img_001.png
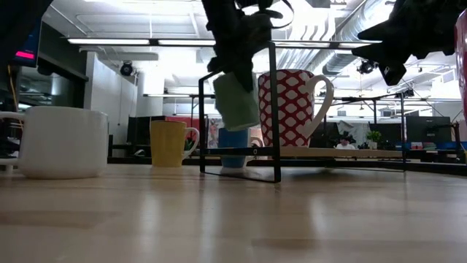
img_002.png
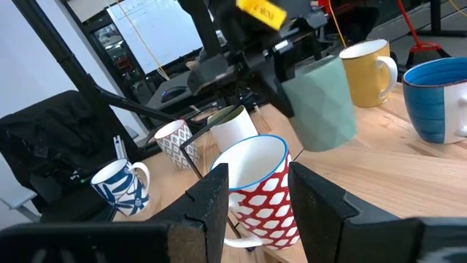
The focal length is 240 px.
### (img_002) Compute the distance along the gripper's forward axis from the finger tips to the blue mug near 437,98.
about 202 mm

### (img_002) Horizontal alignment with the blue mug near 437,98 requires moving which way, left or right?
right

